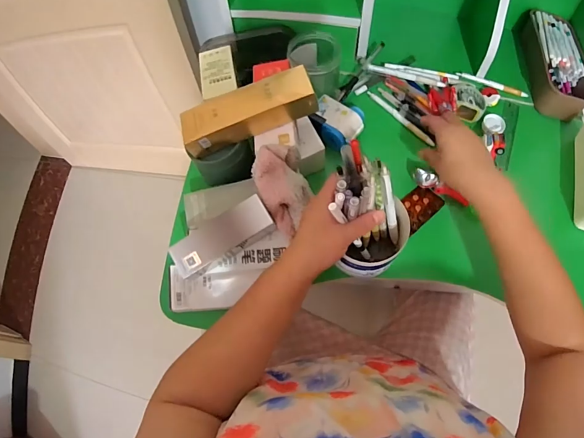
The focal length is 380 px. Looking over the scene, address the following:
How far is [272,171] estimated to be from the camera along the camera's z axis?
0.468 meters

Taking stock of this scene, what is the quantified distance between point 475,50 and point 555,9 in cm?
23.9

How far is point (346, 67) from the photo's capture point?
641mm

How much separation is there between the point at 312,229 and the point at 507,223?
0.692ft

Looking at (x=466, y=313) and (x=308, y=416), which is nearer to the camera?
(x=308, y=416)

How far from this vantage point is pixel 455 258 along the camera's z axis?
504 millimetres

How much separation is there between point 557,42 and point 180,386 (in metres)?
0.841

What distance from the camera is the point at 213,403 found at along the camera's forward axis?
1.257 feet

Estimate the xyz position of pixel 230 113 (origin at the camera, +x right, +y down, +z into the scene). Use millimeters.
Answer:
(-79, -128, 458)

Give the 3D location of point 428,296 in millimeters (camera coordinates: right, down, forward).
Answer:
(256, 152, 681)

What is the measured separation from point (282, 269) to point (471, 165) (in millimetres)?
240

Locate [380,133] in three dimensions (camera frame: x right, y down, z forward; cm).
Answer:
(14.0, -13.7, 58.5)

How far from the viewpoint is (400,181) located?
0.555m

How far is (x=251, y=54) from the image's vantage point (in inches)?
34.94

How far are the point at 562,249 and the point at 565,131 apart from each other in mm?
244

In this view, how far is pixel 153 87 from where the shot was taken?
0.907 meters

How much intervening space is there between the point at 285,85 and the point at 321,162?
0.440ft

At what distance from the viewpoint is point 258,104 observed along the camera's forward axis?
1.478 ft

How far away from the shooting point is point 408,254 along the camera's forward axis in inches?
20.71
